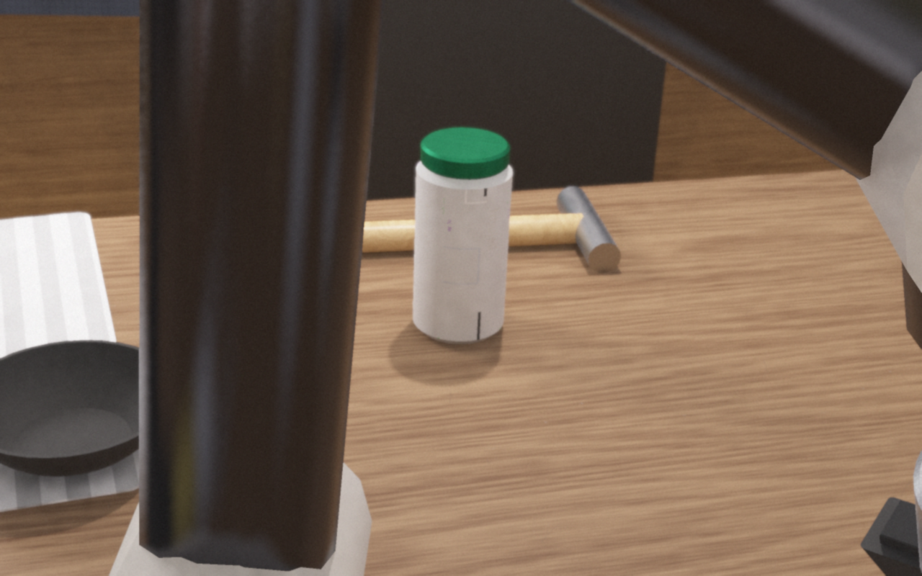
The distance of pixel column 60, row 380 from the jar at column 462, row 235 is about 28.0 cm.
The distance of the bowl at column 69, row 407 from pixel column 472, row 62 is about 136.9 cm.
The distance of pixel column 647, row 260 from pixel column 529, row 243 is about 9.7 cm.
The distance of pixel column 647, row 25 from pixel column 336, row 556 is about 25.3 cm.
